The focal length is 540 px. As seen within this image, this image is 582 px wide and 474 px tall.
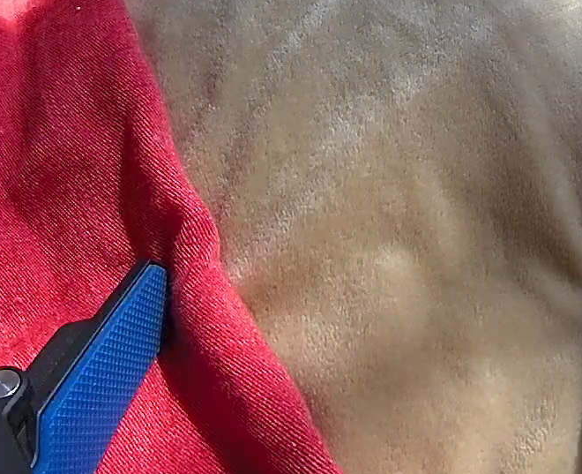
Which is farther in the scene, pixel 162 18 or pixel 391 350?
pixel 162 18

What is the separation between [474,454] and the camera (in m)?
0.079

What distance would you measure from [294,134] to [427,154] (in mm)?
26

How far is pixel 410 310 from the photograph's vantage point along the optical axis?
0.091 metres

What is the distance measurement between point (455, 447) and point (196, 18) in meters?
0.109

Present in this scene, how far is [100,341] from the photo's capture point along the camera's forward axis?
0.087 m

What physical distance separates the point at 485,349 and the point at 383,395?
0.062 feet

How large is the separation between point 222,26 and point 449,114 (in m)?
0.057

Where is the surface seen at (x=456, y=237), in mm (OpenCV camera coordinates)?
(30, 0, 96)

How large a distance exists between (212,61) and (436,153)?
55 mm

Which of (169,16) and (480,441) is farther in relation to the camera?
(169,16)

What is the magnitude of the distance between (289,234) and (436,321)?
1.21 inches

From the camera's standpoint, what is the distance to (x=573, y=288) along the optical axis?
8.8 centimetres

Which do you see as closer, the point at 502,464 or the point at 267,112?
the point at 502,464

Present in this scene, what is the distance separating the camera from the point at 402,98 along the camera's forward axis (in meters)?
0.104

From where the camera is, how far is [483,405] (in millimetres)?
83

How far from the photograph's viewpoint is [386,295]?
9.2 cm

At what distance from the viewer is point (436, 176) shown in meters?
0.099

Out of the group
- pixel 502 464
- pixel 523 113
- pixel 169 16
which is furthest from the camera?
pixel 169 16

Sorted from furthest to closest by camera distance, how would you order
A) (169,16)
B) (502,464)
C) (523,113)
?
(169,16)
(523,113)
(502,464)

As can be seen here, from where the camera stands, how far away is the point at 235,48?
0.384 ft

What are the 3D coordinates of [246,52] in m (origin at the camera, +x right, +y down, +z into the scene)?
(-0.011, -0.040, 0.116)

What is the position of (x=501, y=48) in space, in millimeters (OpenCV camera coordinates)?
(47, -41, 109)
